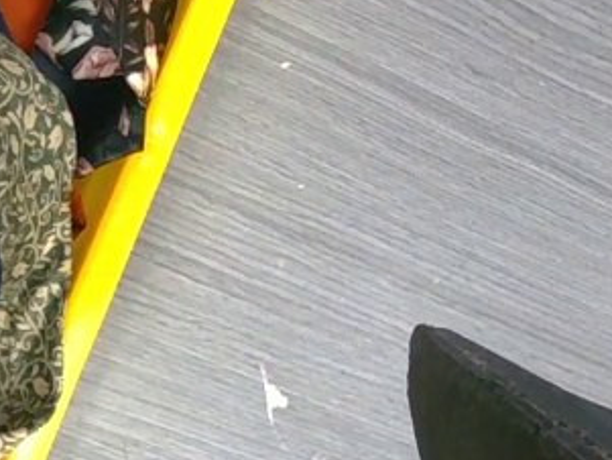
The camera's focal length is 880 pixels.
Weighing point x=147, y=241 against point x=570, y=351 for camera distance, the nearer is point x=147, y=241.
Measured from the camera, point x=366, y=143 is 14 inches away.
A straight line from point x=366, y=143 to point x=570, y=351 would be 5 inches long.
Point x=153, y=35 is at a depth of 10 inches.
